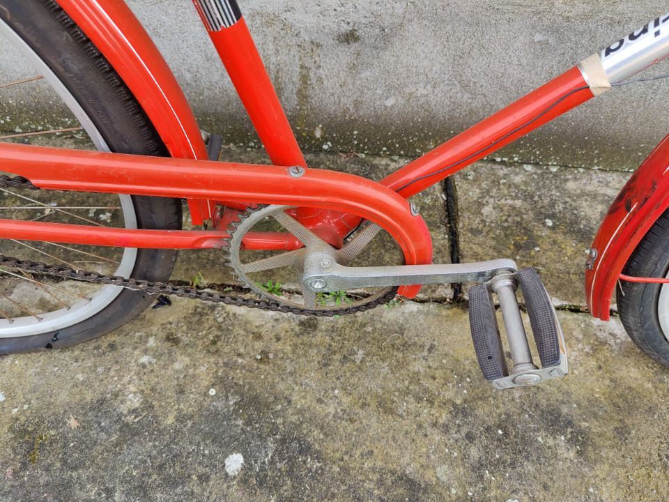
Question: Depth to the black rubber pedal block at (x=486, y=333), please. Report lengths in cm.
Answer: 53.5

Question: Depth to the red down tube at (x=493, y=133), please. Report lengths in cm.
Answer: 51.5

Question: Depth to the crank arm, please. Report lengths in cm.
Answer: 55.5

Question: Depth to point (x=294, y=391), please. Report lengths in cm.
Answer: 63.0

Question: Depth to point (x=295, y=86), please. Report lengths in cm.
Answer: 75.1

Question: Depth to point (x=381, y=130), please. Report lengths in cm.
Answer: 79.7

